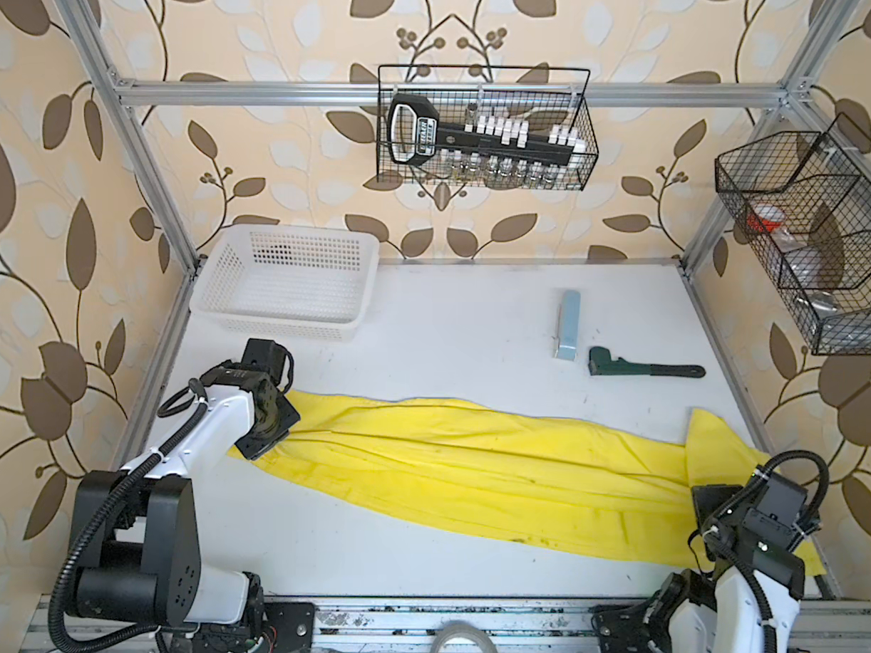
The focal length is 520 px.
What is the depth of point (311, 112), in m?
0.98
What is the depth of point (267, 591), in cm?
79.9
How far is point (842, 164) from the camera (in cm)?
79.2
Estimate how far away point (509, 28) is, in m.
0.86
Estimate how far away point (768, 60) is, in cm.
90.4
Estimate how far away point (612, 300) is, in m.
1.16
